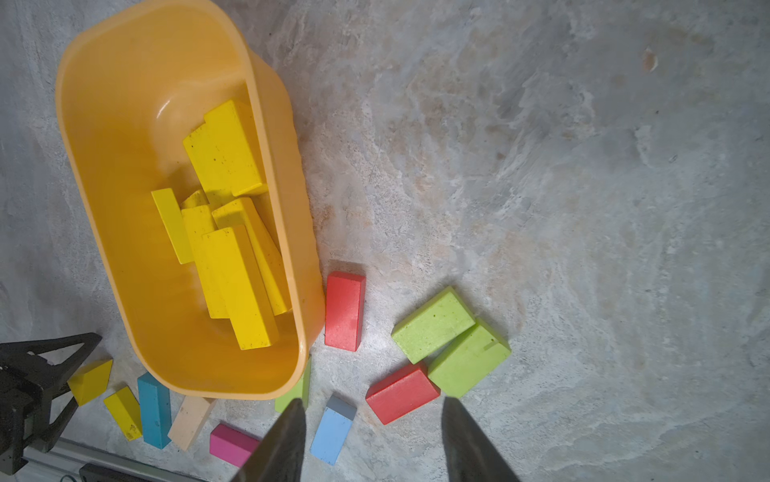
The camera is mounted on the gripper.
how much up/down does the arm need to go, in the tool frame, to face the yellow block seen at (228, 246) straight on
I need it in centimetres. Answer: up by 0.1
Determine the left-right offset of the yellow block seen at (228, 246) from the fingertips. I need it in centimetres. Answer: left by 11.1
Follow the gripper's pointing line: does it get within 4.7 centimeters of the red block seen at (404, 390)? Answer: no
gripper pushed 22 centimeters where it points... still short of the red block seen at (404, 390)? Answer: no
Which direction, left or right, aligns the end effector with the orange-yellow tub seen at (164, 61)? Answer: left
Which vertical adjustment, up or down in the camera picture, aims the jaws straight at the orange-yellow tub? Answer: up
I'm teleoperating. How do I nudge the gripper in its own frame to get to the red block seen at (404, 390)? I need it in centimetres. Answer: right by 2.3, down by 11.2, forward by 9.2
